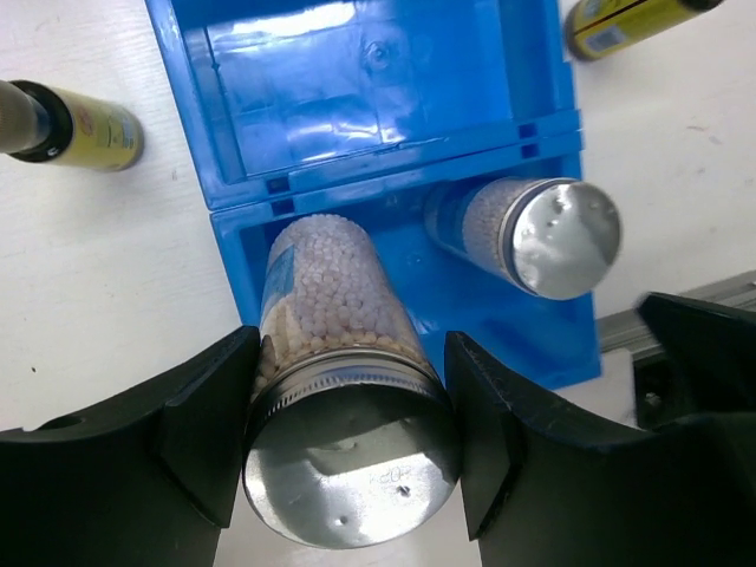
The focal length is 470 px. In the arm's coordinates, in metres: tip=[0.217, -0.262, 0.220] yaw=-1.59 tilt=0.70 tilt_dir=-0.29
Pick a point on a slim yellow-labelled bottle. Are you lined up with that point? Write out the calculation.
Slim yellow-labelled bottle: at (59, 126)
Going straight down, the gripper lands at: (352, 340)
Offset right in the picture ≈ -0.117 m
Offset up in the picture ≈ 0.077 m
Picture right, in the arm's axes = (cos(yaw), sin(yaw)) = (cos(-1.59), sin(-1.59)) = (-0.019, -1.000)
Picture up, in the arm's axes = (-sin(yaw), cos(yaw)) = (1.000, -0.019)
Move = offset right × picture right + offset up × picture up = -0.117 × (-0.019, -1.000) + 0.077 × (1.000, -0.019) = (0.079, 0.116) m
Target = tip + move = (0.217, -0.262) + (0.079, 0.116) = (0.296, -0.146) m
Distance to move = √(0.079² + 0.116²) = 0.140 m
Lined up (within 0.02 m)? 0.140 ≥ 0.02, so no
